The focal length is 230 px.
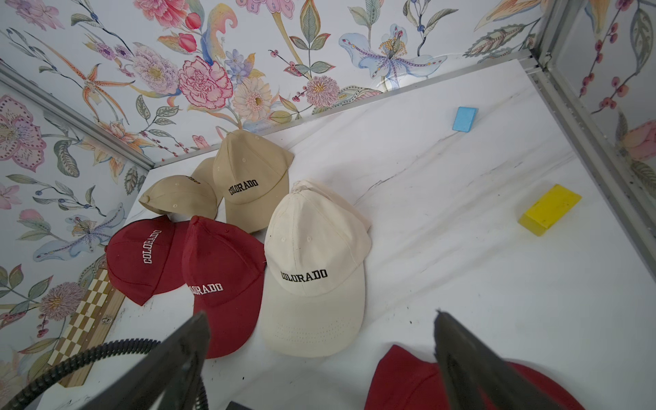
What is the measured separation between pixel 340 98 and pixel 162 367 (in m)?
0.63

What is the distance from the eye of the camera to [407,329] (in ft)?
1.06

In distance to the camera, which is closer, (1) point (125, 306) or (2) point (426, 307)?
(2) point (426, 307)

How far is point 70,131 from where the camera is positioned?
2.273 ft

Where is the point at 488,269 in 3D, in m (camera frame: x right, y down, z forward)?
(0.235, 0.094, 0.320)

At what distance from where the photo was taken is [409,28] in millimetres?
481

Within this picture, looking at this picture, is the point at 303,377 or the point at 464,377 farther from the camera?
the point at 303,377

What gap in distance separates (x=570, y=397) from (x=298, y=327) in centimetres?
30.5

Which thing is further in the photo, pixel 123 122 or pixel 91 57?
pixel 123 122

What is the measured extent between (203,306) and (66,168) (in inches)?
25.55

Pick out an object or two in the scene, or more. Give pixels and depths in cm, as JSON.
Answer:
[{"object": "yellow block", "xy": [550, 209], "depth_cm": 29.8}, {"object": "cream cap", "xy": [316, 270], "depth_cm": 33.7}]

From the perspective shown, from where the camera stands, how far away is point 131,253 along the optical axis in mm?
505

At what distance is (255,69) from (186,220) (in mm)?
402

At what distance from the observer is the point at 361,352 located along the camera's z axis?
1.091 ft

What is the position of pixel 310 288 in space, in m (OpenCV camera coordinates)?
(-0.015, 0.129, 0.347)

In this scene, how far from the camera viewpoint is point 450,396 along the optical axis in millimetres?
86

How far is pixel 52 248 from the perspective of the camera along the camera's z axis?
24.70 inches

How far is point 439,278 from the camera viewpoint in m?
0.34
